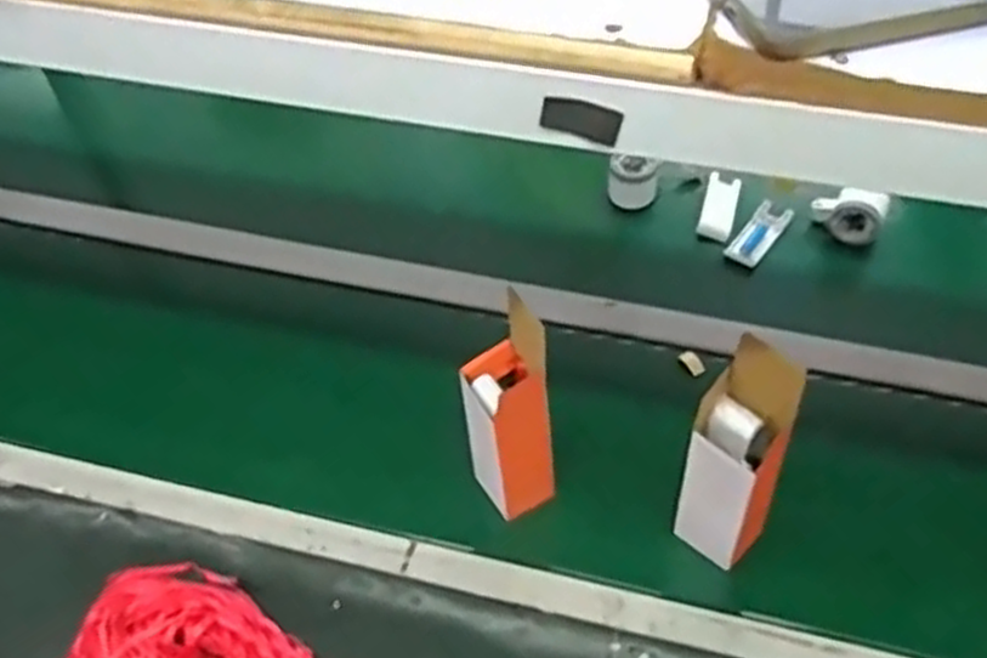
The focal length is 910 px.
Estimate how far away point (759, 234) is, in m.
1.079
